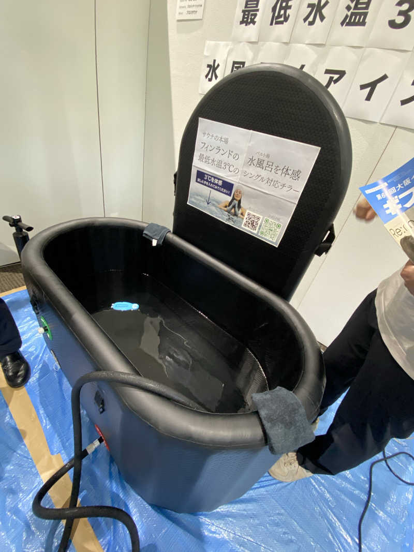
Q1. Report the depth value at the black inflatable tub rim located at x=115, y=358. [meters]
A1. 0.953

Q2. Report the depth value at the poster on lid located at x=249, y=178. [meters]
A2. 1.383

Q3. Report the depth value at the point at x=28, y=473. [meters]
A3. 1.252

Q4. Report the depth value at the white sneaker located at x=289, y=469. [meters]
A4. 1.359

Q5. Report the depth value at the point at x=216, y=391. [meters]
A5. 1.519

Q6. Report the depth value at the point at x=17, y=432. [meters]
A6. 1.357

